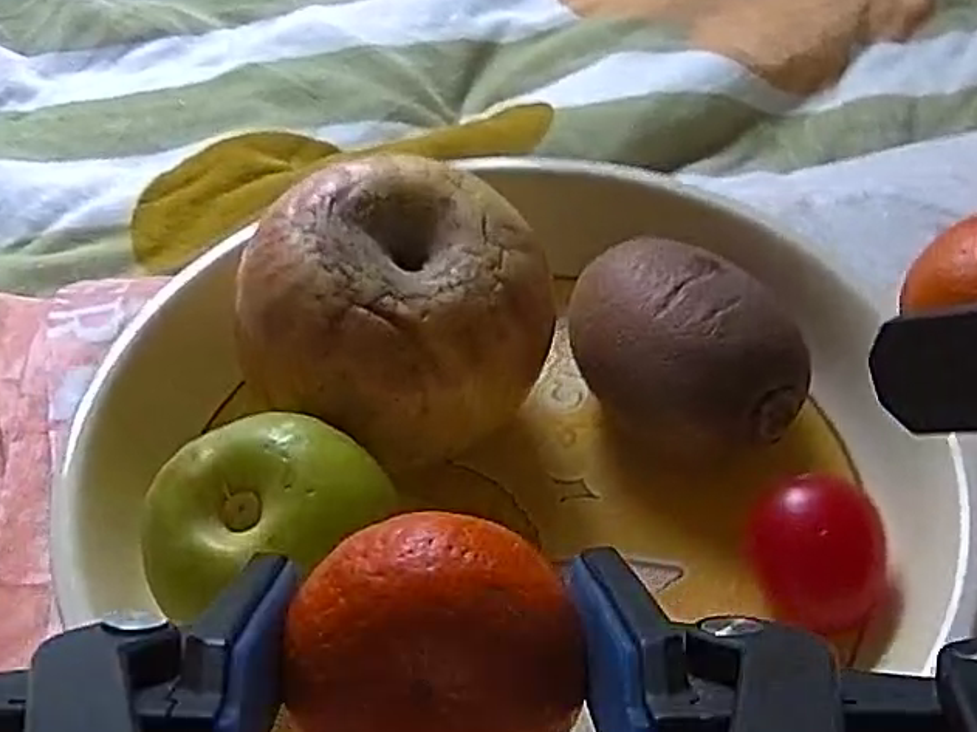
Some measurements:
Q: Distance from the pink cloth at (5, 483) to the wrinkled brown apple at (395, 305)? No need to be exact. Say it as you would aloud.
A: One hundred twelve millimetres.
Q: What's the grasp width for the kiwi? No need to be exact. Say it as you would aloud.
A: Forty-nine millimetres.
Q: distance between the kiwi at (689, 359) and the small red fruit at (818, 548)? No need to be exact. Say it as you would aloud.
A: Fifty-two millimetres.
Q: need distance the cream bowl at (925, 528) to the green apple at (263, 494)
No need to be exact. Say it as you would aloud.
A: One hundred thirty-eight millimetres.
